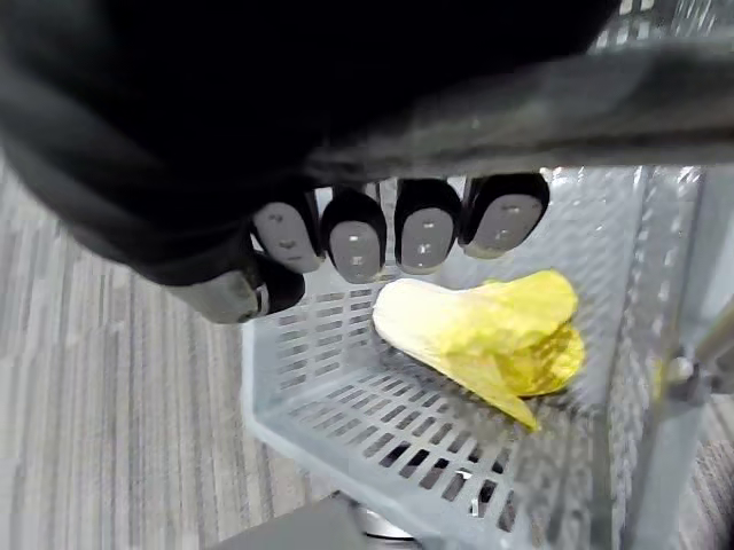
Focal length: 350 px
* **pixel 294,212 to the grey plastic basket near 345,395 dist:** 24.7cm
* **distance from camera to the grey plastic basket near 345,395:** 30.2cm
* **pixel 95,322 camera depth:** 93.5cm
* **camera depth of pixel 349,393:** 30.6cm
* **farthest of pixel 294,212 and pixel 284,340:** pixel 284,340
* **depth separation pixel 608,80 to pixel 345,297:** 27.9cm
* **depth to pixel 204,400:** 76.8cm
